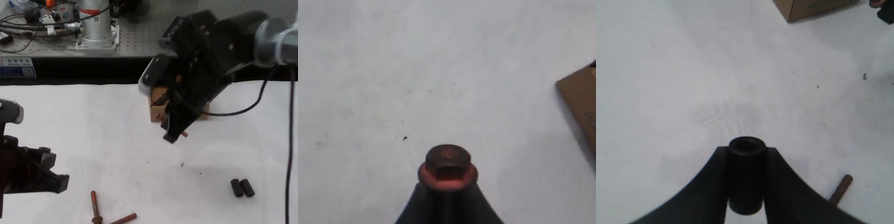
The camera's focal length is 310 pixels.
### What depth does the camera see the copper bolt located at (448, 167) at?
0.090 metres

### what is distance of the point at (482, 222) to the camera
0.081 metres

### Work out how far the point at (446, 150) is from the camera's viewpoint.
0.099 metres

### The point at (424, 193) is how far from the camera?
0.095 metres

### Compute the depth of the point at (453, 199) in camera coordinates.
0.092 metres

